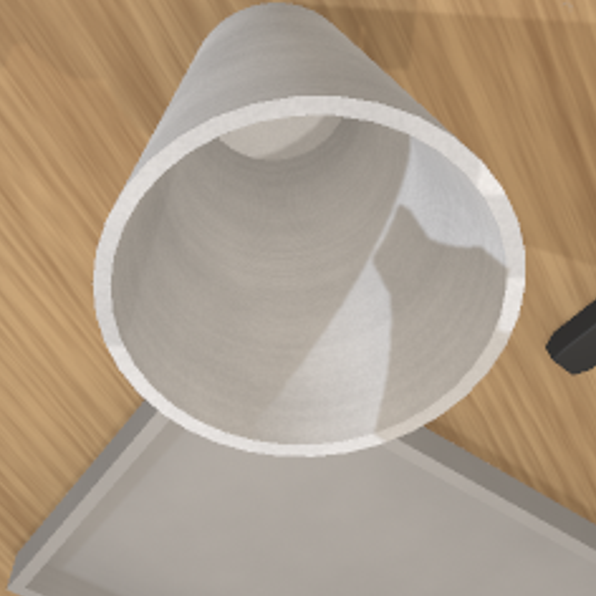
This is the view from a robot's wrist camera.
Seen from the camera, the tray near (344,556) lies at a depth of 33.8 centimeters.
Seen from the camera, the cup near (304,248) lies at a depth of 19.5 centimeters.
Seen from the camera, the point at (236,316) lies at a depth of 17.1 centimeters.
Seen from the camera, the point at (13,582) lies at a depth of 31.5 centimeters.
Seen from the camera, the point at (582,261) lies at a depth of 26.6 centimeters.
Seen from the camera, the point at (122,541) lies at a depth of 32.5 centimeters.
